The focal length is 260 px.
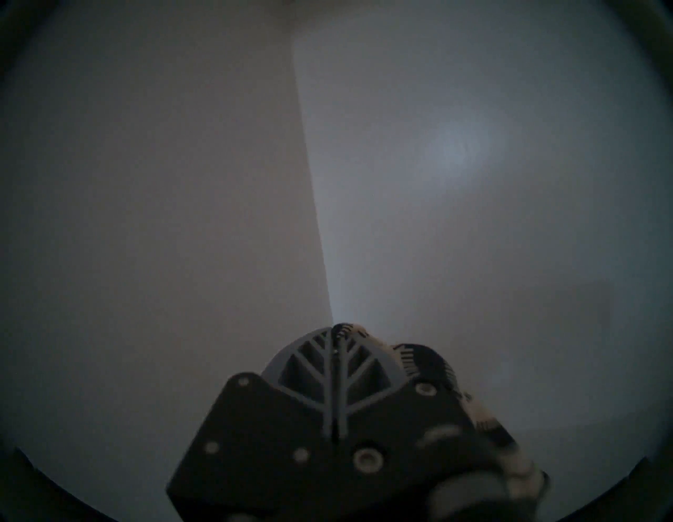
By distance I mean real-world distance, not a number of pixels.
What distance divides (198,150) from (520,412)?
2.054ft

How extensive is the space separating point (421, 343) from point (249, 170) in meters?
0.399

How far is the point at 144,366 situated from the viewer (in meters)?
0.194

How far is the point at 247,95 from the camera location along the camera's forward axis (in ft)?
1.173

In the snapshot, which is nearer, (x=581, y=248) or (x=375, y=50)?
(x=581, y=248)

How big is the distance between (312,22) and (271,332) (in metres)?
0.616

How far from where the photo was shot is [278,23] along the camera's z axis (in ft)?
1.482

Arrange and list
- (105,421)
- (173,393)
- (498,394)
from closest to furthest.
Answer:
1. (105,421)
2. (173,393)
3. (498,394)

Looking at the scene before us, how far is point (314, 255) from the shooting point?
0.478 meters

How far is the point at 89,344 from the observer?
0.158 meters

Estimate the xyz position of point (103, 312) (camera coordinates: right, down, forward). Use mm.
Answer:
(-180, 41, 171)

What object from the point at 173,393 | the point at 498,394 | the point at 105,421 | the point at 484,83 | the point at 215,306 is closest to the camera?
the point at 105,421

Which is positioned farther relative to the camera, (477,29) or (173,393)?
(477,29)

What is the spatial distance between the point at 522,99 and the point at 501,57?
0.082 m

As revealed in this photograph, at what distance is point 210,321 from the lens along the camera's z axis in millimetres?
267

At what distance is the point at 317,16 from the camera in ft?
1.505

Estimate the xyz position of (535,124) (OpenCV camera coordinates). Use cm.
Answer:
(30.9, -20.7, 33.5)

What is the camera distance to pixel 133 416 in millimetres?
176

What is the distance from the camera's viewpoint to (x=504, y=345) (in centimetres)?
38.6

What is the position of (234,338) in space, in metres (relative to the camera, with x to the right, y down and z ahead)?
(-0.117, 0.092, 0.291)

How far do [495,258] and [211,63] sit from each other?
0.497 m

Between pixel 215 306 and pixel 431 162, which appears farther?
pixel 431 162

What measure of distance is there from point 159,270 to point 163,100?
17.7cm
